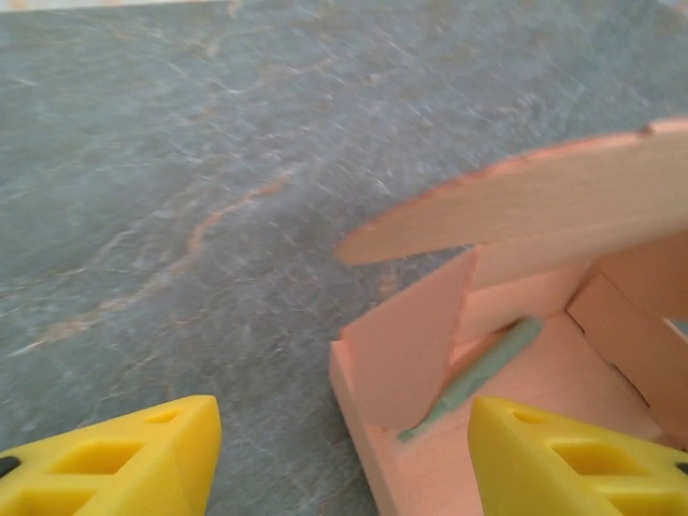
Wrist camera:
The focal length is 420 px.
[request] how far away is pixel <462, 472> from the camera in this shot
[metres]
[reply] 0.188 meters
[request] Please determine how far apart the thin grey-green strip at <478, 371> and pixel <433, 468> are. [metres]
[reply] 0.052 meters
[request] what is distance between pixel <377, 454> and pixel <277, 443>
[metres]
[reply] 0.051 meters
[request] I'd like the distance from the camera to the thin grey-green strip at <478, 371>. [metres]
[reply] 0.210 meters
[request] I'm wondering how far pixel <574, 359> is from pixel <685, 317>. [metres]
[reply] 0.058 meters
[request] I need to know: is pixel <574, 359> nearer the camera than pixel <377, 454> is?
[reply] No
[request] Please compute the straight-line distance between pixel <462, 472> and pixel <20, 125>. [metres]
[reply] 0.334 meters
